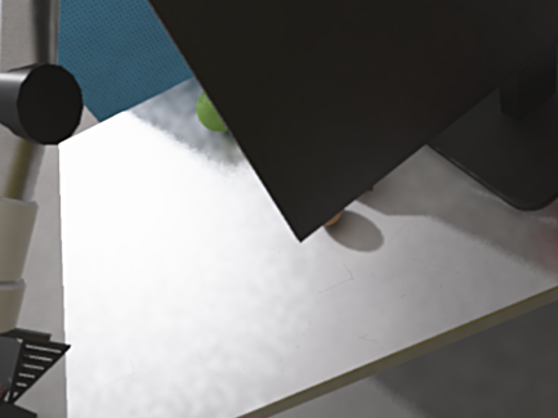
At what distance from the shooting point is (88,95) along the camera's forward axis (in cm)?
114.2

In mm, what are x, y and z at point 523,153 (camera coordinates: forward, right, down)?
(623, 260, -60)

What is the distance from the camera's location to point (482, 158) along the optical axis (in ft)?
2.089

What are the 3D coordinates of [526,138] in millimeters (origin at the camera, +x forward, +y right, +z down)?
(632, 267, -77)

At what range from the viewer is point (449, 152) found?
655 mm

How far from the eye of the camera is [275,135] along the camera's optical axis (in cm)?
43.9

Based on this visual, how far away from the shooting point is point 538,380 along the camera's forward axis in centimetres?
131.0

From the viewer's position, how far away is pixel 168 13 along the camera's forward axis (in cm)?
32.9

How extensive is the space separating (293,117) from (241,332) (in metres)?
0.288

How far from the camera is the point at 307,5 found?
38.0 centimetres

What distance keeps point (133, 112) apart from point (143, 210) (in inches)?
8.31

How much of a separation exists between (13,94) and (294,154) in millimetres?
216

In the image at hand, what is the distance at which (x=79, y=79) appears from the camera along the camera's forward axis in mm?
1106

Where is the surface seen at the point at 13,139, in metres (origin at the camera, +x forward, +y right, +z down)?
(0.387, -0.187, -0.049)

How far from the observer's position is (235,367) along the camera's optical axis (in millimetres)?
612

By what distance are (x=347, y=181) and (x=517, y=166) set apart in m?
0.212
